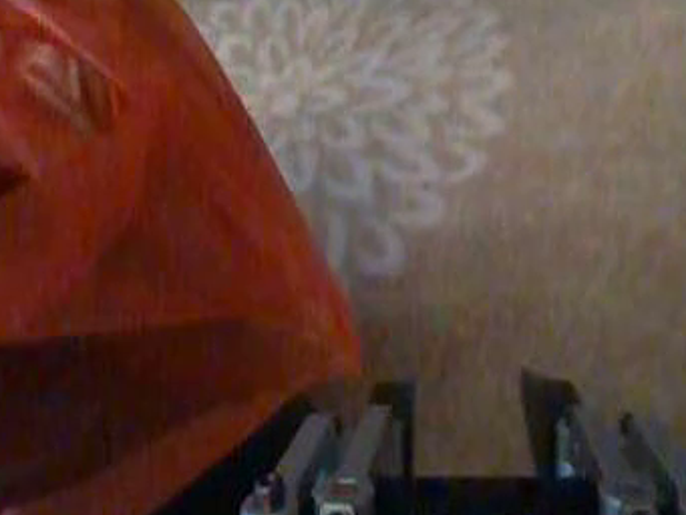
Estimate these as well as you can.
In camera coordinates, point (x=481, y=312) has a depth of 452mm.
Looking at point (x=457, y=415) and point (x=596, y=147), what sits nearer the lens is point (x=457, y=415).
Out of point (x=562, y=198) and point (x=65, y=27), the one further from the camera is point (x=562, y=198).
